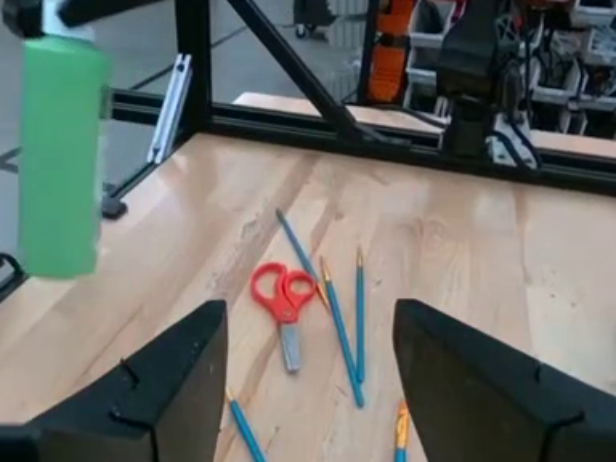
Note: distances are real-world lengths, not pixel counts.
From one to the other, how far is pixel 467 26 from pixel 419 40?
190.1 centimetres

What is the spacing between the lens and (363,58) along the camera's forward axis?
2.634 metres

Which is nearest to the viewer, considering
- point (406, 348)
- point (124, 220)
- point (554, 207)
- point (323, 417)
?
point (406, 348)

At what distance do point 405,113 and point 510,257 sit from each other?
35.5 centimetres

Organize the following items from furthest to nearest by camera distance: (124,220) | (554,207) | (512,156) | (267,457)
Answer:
(512,156), (554,207), (124,220), (267,457)

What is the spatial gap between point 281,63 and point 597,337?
457mm

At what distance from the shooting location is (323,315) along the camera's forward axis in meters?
0.429

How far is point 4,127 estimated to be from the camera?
9.121 ft

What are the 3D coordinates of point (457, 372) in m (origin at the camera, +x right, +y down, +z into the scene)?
(0.022, 0.021, 0.080)

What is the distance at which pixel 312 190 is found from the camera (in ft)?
1.995

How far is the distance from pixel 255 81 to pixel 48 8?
3.103 m

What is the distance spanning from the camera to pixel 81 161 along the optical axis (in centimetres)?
27.6

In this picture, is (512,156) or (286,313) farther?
(512,156)

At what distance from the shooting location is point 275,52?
0.651 metres

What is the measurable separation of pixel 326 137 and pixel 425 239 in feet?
0.757

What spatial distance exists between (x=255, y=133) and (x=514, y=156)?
1.088 ft

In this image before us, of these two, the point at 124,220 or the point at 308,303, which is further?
the point at 124,220

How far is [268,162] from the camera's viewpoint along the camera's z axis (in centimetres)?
66.3

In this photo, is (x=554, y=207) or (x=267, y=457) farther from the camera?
(x=554, y=207)

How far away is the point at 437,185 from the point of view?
2.087 ft

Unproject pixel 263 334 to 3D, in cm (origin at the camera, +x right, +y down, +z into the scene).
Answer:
(-3.6, 8.1, 40.6)

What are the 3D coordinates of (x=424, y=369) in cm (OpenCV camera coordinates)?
(2.0, 2.4, 9.2)

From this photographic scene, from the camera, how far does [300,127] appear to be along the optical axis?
2.381 feet
